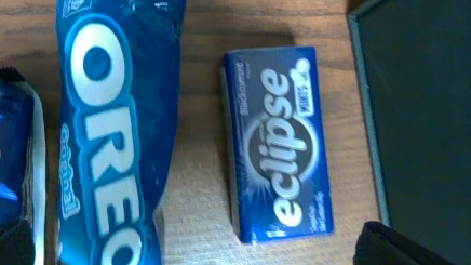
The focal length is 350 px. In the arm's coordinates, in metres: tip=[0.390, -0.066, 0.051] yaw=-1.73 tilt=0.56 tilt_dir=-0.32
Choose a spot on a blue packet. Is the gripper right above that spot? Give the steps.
Blue packet: at (120, 0)
Going straight down, the gripper lands at: (175, 206)
Error right in the picture ≈ -0.023 m
Error up in the picture ≈ 0.076 m
Picture right, in the arm's axes = (cos(yaw), sin(yaw)) = (cos(-1.73), sin(-1.73)) = (-0.159, -0.987)
Picture up, in the arm's axes = (-sin(yaw), cos(yaw)) = (0.987, -0.159)
Move = error right * picture right + error up * picture up = -0.023 * (-0.159, -0.987) + 0.076 * (0.987, -0.159) = (0.079, 0.011) m
Target = tip + move = (0.390, -0.066) + (0.079, 0.011) = (0.469, -0.055) m
Length of the move = sqrt(0.079^2 + 0.011^2) = 0.080 m
Lined up (within 0.02 m)? 0.080 >= 0.02, so no
